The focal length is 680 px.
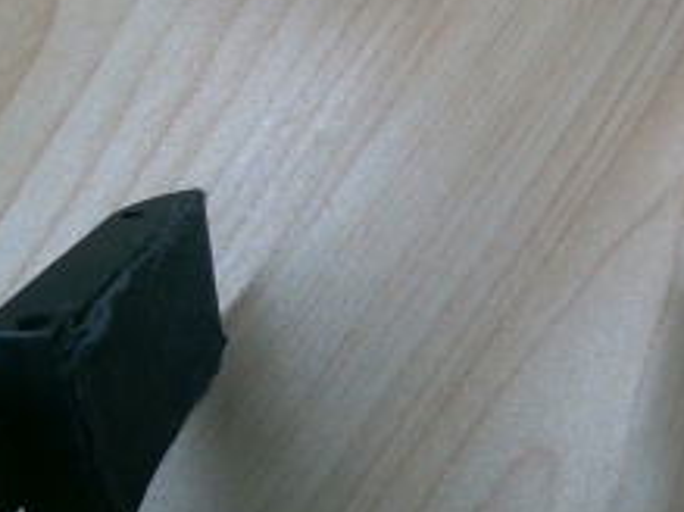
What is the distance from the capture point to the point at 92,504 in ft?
0.211

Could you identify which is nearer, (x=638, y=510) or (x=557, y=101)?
(x=638, y=510)

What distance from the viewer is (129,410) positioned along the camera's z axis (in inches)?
2.76

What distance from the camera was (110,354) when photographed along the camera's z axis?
0.067 metres

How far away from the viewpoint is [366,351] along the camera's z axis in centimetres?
10.1

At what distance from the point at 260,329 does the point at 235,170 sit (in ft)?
0.093

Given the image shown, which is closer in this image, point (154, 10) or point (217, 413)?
point (217, 413)

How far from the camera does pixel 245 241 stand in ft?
0.362

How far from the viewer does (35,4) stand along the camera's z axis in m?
0.136

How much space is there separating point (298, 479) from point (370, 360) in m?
0.019

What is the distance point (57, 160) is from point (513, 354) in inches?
3.22

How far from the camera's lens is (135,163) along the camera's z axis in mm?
119

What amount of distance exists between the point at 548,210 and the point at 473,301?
0.066 feet

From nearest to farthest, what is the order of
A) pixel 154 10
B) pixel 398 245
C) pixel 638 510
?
1. pixel 638 510
2. pixel 398 245
3. pixel 154 10

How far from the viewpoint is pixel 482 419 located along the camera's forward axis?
3.72 inches

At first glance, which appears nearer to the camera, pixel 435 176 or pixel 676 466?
pixel 676 466

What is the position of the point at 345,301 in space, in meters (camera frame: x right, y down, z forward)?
(0.001, 0.007, 0.104)

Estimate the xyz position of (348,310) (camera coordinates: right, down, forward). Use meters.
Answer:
(0.001, 0.008, 0.104)

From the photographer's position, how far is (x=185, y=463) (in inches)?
3.83

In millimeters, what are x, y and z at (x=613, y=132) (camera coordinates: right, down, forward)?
(46, -21, 111)

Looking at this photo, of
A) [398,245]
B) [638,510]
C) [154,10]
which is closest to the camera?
[638,510]

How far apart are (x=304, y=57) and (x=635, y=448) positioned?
0.086 m
